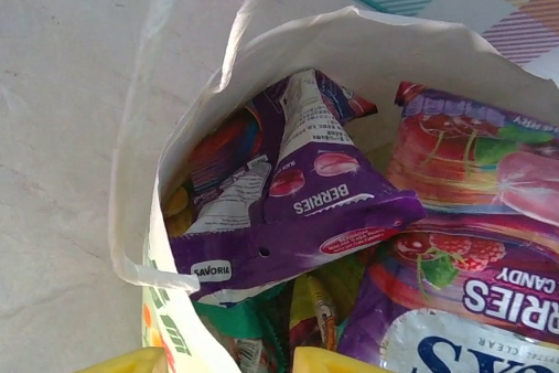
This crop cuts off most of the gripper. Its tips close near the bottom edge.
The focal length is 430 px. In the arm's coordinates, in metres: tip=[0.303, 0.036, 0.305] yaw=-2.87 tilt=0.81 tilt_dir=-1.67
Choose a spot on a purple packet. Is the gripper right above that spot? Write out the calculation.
Purple packet: at (269, 222)
Where the gripper would land: (100, 345)
Gap right in the image ≈ 0.049 m
Gap up in the image ≈ 0.055 m
Image right, in the arm's axes = (cos(yaw), sin(yaw)) = (cos(-2.87), sin(-2.87)) = (-0.963, -0.268)
Image up, in the arm's axes = (-sin(yaw), cos(yaw)) = (0.268, -0.963)
Move = gap right × image right + gap up × image up = 0.049 × (-0.963, -0.268) + 0.055 × (0.268, -0.963) = (-0.032, -0.066) m
Target = tip + move = (0.303, 0.036) + (-0.032, -0.066) = (0.271, -0.030) m
Distance to move = √((-0.032)² + (-0.066)²) = 0.073 m
Lined up (within 0.02 m)? 0.073 ≥ 0.02, so no
